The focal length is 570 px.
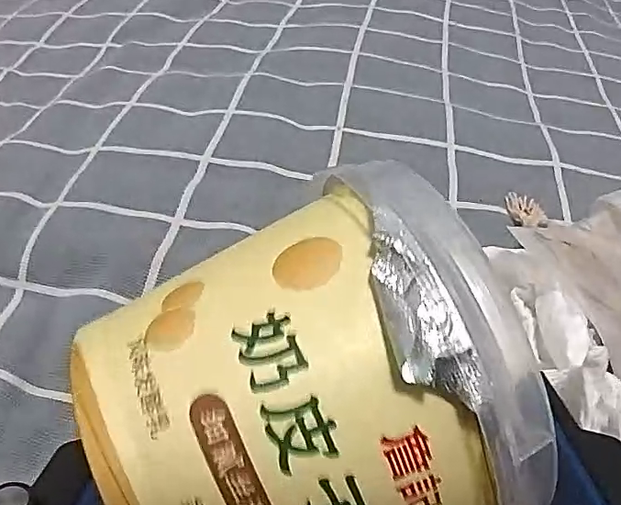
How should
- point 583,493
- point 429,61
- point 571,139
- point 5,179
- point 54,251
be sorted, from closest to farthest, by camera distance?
1. point 583,493
2. point 54,251
3. point 5,179
4. point 571,139
5. point 429,61

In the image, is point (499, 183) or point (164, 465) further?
point (499, 183)

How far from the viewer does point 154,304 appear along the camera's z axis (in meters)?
0.100

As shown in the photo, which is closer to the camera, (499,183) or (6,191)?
(6,191)

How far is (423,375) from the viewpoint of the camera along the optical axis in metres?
0.082

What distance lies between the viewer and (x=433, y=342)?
0.272ft

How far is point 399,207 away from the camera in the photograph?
93 mm

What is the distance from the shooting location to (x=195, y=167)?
22.1cm

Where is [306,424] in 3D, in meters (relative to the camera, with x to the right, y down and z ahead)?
(-0.001, 0.026, 0.084)

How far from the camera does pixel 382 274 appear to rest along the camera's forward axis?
0.088 metres

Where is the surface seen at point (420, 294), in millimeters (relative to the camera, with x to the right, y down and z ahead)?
(17, 6, 85)

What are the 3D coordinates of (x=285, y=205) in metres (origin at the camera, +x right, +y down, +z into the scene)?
(-0.009, -0.017, 0.208)

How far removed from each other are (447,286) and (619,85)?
304mm

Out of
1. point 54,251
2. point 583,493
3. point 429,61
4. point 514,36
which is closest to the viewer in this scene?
point 583,493

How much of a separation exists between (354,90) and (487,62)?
0.096 m

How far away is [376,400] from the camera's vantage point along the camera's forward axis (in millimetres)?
84

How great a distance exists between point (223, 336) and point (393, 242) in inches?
1.23

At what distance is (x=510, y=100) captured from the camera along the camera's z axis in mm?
279

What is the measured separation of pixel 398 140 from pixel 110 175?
0.404ft

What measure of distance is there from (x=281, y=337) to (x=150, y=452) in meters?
0.028

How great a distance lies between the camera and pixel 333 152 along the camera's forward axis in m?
0.233

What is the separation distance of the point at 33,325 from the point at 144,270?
42 millimetres

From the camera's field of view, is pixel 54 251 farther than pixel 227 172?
No
